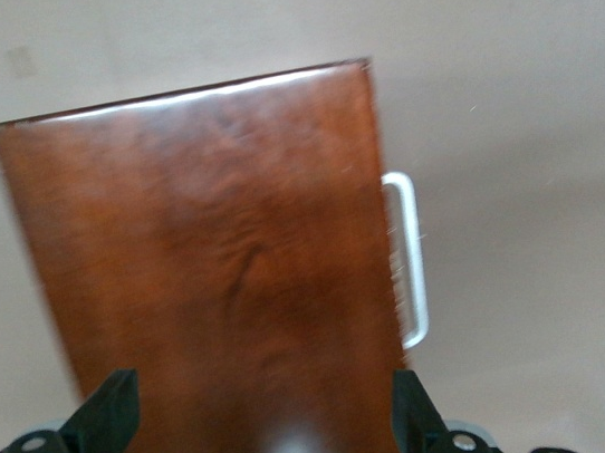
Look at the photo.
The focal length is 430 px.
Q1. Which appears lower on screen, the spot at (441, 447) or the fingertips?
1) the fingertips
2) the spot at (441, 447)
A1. 2) the spot at (441, 447)

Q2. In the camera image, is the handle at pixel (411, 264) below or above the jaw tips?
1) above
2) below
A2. 1) above

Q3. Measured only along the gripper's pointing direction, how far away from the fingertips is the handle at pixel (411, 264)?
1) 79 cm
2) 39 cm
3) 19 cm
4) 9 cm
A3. 2) 39 cm

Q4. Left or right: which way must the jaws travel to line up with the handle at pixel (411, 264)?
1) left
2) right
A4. 2) right

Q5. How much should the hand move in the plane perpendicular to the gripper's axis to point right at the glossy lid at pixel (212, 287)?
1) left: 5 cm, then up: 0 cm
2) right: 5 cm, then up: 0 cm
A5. 1) left: 5 cm, then up: 0 cm

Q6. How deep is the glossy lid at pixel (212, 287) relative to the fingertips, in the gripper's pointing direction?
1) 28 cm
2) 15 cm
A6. 2) 15 cm

